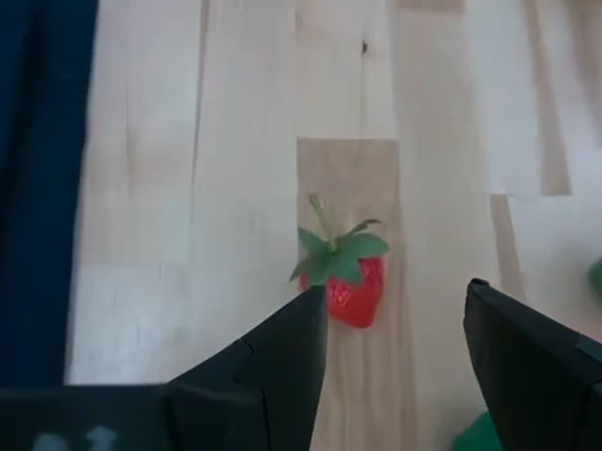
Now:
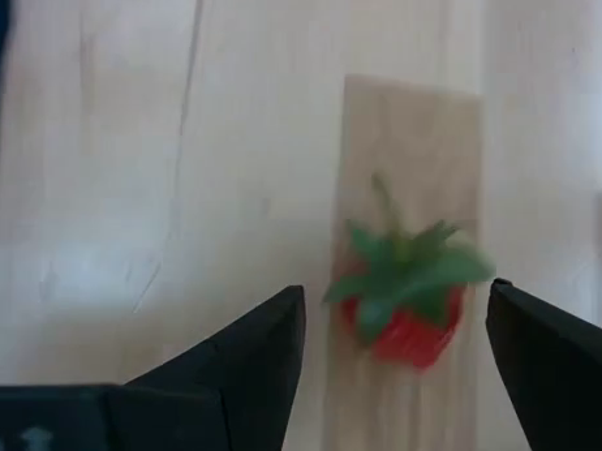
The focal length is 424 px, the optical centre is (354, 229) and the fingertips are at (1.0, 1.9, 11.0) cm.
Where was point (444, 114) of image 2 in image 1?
[370, 154]
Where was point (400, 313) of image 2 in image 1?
[339, 286]
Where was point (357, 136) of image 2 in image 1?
[309, 175]
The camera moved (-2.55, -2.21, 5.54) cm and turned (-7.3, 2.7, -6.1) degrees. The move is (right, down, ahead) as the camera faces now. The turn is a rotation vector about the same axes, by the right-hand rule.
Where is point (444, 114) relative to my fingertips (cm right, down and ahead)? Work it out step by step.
In image 1: (370, 154)
Lens distortion: small
With the camera's turn undone = (370, 154) rotated by (7.3, -2.7, 6.1) degrees = (361, 98)
Parallax in x = 361 - 444 = -83 px
Pixels from centre = 361 - 354 = 7 px
Depth = (focal length * move right - pixels from centre * move ahead) / parallax = (424 * (-2.55) - 7 * 5.54) / (-83) = (-1081.2 - 38.78) / (-83) = -1119.98 / (-83) = 13.5 cm
Right of the camera = (x - centre x) * depth / focal length = (444 - 354) * 13.5 / 424 = 2.9 cm
Down from the camera = (y - centre y) * depth / focal length = (114 - 229) * 13.5 / 424 = -3.7 cm
From the fingertips = (right, down, depth) - fingertips = (2.9, -3.7, 13.5) - (1.0, 1.9, 11.0) = (1.9, -5.6, 2.5) cm
Between the fingers? no
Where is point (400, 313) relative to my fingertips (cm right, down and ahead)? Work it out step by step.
In image 1: (339, 286)
Lens distortion: small
With the camera's turn undone = (339, 286) rotated by (7.3, -2.7, 6.1) degrees = (316, 229)
Parallax in x = 316 - 400 = -84 px
Pixels from centre = 316 - 354 = -38 px
Depth = (focal length * move right - pixels from centre * move ahead) / parallax = (424 * (-2.55) - (-38) * 5.54) / (-84) = (-1081.2 - (-210.52)) / (-84) = -870.68 / (-84) = 10.4 cm
Right of the camera = (x - centre x) * depth / focal length = (400 - 354) * 10.4 / 424 = 1.1 cm
Down from the camera = (y - centre y) * depth / focal length = (313 - 229) * 10.4 / 424 = 2.1 cm
From the fingertips = (right, down, depth) - fingertips = (1.1, 2.1, 10.4) - (1.0, 1.9, 11.0) = (0.1, 0.2, -0.6) cm
Between the fingers? yes
